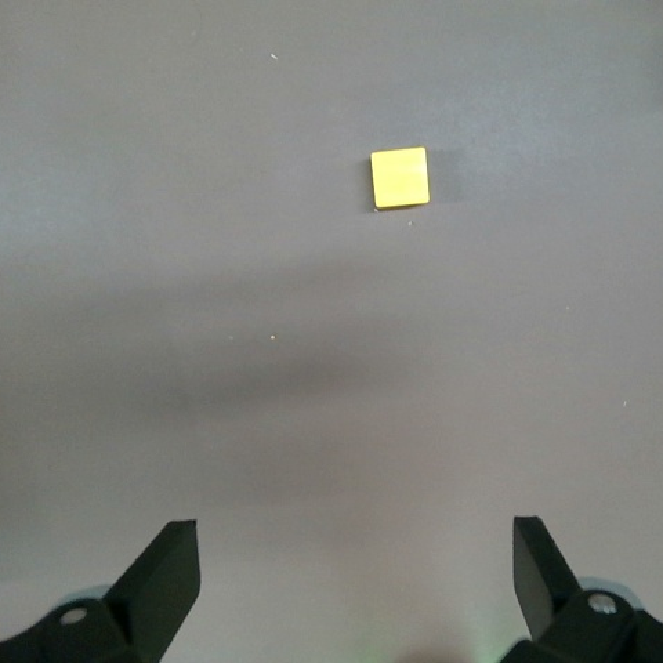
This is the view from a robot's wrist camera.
Operator: Depth to the yellow block, please. Use millimeters. Tell me briefly.
Robot: I'd say 488 mm.
Operator: Which way and how far, horizontally and vertically, to line the fingers up with the yellow block? Use millimeters. Tell me briefly.
Robot: Jog 23 mm right and 165 mm up.
